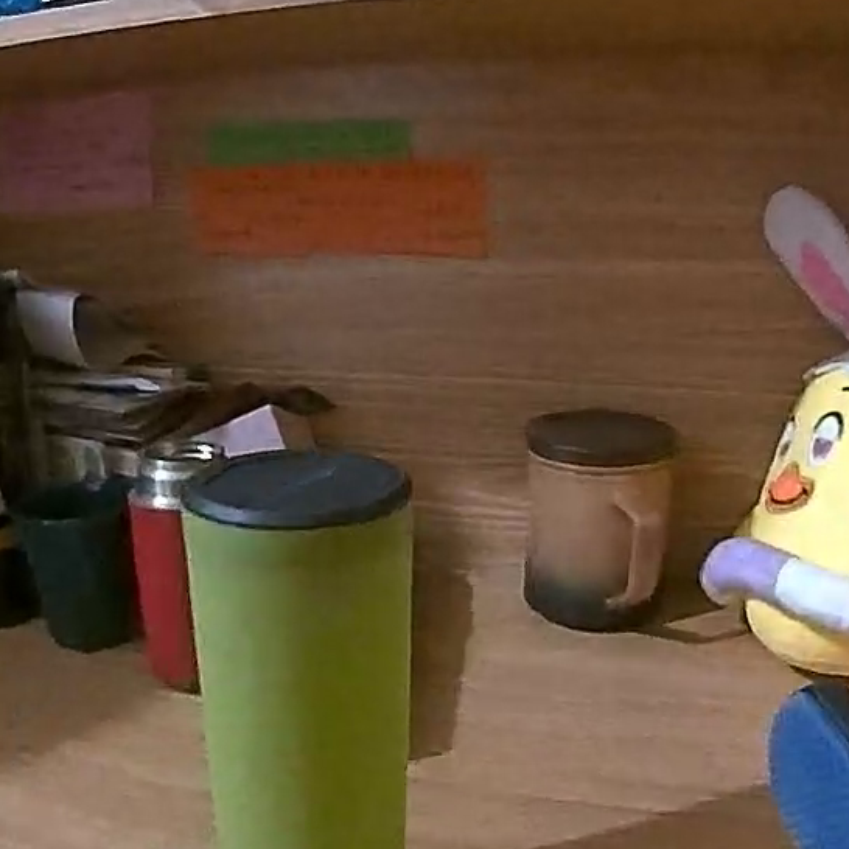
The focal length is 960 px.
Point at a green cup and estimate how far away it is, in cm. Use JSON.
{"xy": [297, 540], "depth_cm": 24.3}
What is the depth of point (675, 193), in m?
0.561
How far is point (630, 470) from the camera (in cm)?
52.3
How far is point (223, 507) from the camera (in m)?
0.251
